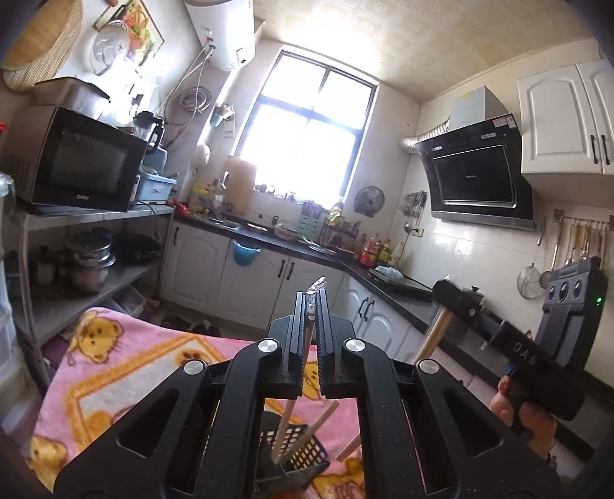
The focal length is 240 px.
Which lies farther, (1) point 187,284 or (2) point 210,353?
(1) point 187,284

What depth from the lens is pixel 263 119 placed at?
2.020 metres

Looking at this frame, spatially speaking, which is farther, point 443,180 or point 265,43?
point 265,43

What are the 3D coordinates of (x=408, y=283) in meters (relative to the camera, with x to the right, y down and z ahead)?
(0.608, 0.233, 1.313)

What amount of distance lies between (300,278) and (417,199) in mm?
1255

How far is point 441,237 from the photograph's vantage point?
1537 mm

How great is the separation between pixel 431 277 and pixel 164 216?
6.163ft

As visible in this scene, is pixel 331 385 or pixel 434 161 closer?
pixel 331 385

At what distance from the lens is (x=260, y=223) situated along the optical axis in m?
2.045

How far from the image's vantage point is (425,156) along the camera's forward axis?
1.468 m

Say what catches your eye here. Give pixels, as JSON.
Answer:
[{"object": "basket", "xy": [303, 453]}, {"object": "pink blanket", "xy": [114, 369]}, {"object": "thin chopstick", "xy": [283, 430]}]

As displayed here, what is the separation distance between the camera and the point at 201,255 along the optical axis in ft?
4.785

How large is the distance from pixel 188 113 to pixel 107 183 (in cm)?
121.4

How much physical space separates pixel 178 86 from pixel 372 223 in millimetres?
2010

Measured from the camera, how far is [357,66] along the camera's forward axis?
1.941 m

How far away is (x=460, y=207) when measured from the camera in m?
1.286

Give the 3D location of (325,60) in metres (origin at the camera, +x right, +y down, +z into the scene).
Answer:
(0.209, -1.956, 1.955)

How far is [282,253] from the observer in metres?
1.552
